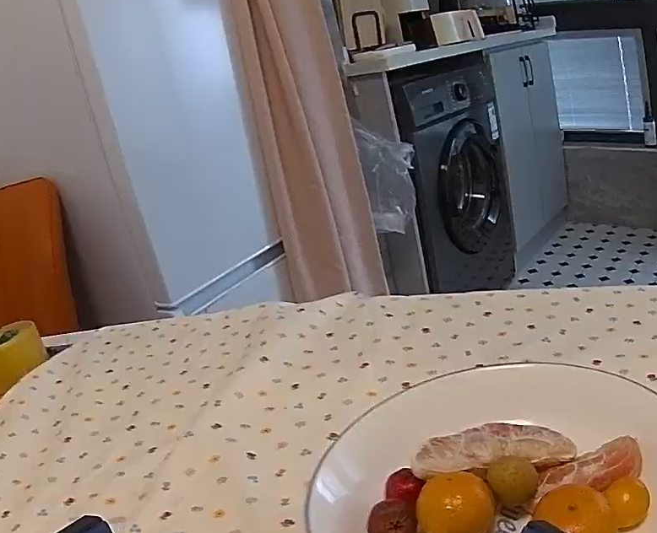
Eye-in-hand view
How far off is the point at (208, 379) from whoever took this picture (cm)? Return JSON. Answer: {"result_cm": 52.2}
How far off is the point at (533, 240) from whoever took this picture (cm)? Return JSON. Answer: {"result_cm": 245.2}
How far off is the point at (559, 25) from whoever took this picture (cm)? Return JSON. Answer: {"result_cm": 255.8}
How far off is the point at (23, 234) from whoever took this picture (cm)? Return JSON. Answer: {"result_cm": 116.3}
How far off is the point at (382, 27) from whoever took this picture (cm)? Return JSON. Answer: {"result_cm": 181.4}
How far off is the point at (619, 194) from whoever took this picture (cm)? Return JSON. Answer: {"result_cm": 258.3}
